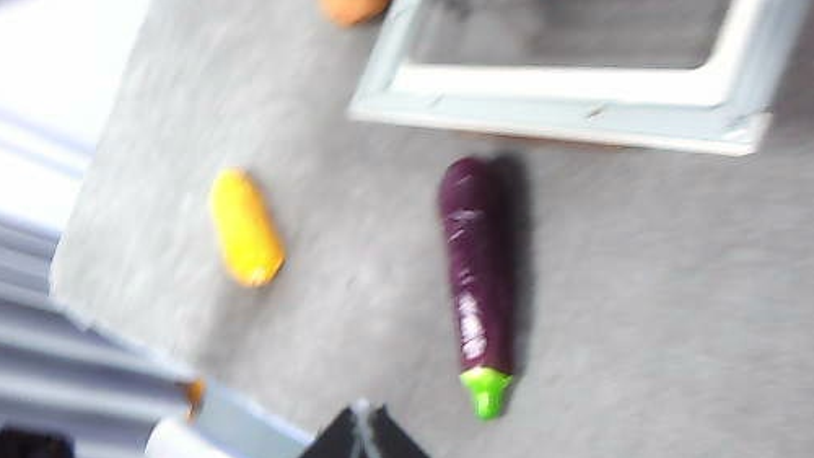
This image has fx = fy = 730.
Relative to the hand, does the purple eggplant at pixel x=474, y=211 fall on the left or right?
right
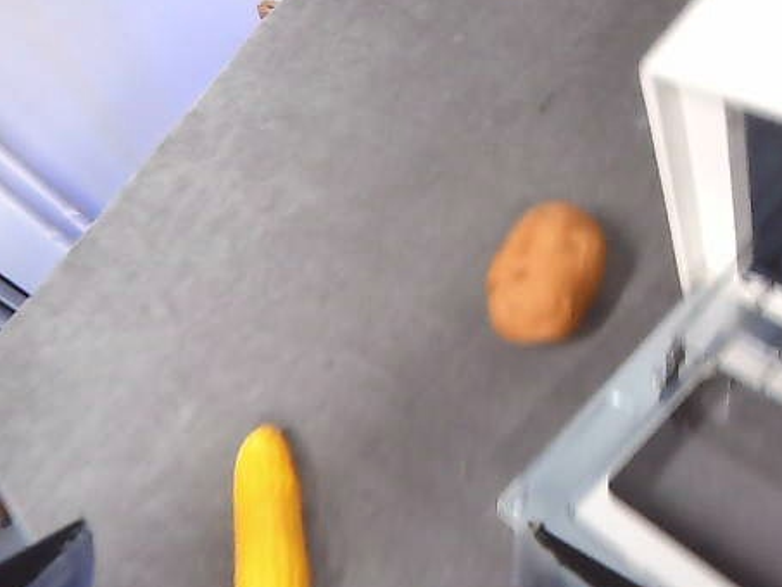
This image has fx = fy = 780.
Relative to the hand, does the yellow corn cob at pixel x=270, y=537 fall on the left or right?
left
